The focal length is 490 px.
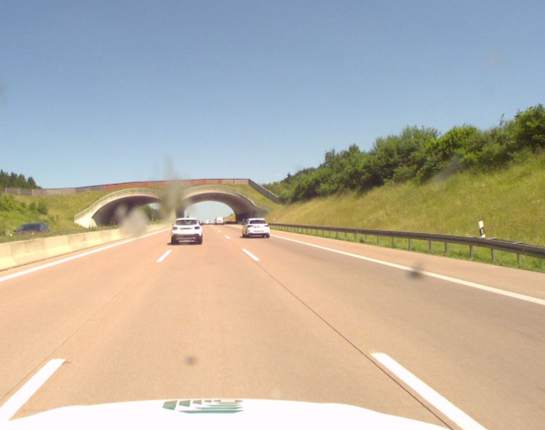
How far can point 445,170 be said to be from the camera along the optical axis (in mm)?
42841

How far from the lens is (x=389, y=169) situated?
55.5 metres

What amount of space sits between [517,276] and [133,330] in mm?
9741

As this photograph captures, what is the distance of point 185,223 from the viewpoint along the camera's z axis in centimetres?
2550

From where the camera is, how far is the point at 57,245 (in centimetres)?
2000

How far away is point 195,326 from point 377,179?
54.1 meters

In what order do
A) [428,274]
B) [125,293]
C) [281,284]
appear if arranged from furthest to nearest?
[428,274], [281,284], [125,293]

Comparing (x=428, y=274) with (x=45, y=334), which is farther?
(x=428, y=274)

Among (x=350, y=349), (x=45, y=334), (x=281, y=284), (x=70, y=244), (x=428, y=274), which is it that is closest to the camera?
(x=350, y=349)

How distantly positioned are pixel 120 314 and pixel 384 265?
31.8ft

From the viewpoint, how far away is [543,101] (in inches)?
1330

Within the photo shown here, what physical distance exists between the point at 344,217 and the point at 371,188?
1068cm

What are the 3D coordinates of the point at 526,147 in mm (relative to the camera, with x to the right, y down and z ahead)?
(15347, -4144, 33594)

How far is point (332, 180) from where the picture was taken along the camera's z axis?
264ft

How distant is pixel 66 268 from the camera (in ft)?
47.2

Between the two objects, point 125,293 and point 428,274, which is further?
point 428,274

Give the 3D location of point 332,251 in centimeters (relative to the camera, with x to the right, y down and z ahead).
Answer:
(223, 150, 2079)

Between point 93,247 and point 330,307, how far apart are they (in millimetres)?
19333

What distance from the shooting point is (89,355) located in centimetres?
518

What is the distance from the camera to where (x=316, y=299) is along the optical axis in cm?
900

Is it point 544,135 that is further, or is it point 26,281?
point 544,135

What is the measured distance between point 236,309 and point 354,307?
190cm

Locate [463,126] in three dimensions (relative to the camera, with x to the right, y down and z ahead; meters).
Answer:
(15.62, -7.42, 44.84)
